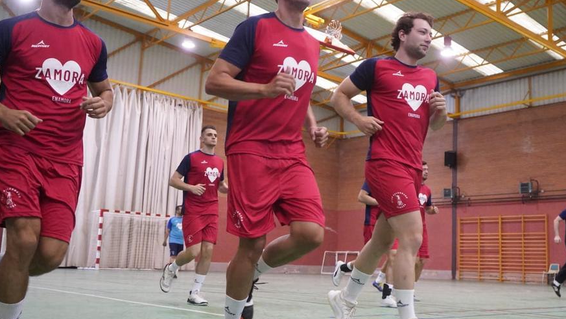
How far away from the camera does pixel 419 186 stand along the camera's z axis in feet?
14.2

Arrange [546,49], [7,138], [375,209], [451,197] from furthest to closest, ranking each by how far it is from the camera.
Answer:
[451,197] → [546,49] → [375,209] → [7,138]

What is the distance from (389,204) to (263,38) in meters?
1.44

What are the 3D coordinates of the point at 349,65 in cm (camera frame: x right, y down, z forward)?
(276, -389, 2379)

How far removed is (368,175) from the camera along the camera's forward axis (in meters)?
4.18

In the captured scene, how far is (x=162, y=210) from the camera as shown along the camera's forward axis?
22210mm

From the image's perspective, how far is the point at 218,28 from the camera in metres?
21.8

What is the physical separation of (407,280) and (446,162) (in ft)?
69.9

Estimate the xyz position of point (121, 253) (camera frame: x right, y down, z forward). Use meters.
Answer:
(-5.68, 3.33, 20.76)

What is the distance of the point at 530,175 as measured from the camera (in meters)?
21.6

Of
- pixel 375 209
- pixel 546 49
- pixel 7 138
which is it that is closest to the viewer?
pixel 7 138

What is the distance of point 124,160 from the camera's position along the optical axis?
21720mm

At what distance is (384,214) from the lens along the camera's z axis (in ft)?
13.6

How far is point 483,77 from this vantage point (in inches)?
928

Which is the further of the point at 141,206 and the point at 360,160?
the point at 360,160

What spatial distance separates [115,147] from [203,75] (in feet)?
17.8

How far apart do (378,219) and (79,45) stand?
7.92 ft

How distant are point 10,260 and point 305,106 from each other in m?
1.83

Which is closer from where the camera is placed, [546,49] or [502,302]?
[502,302]

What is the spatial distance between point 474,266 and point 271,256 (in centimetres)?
2110

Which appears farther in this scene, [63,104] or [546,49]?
[546,49]

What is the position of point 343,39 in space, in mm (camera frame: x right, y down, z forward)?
(2301, -4567, 21791)

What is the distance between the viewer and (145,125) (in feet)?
73.4
